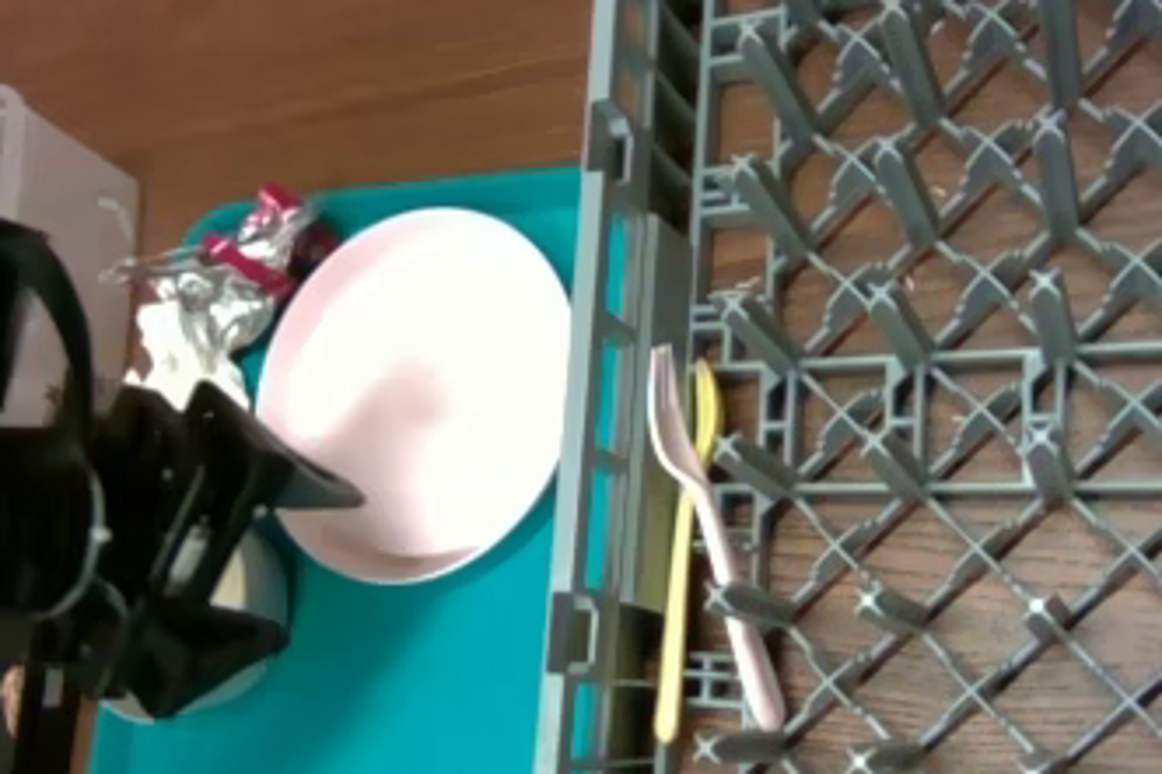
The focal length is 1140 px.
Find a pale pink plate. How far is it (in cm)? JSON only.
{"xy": [418, 355], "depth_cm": 57.1}
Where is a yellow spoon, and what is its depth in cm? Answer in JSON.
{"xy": [708, 383], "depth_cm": 47.1}
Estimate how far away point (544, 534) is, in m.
0.53
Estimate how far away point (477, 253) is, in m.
0.56
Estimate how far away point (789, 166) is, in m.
0.49
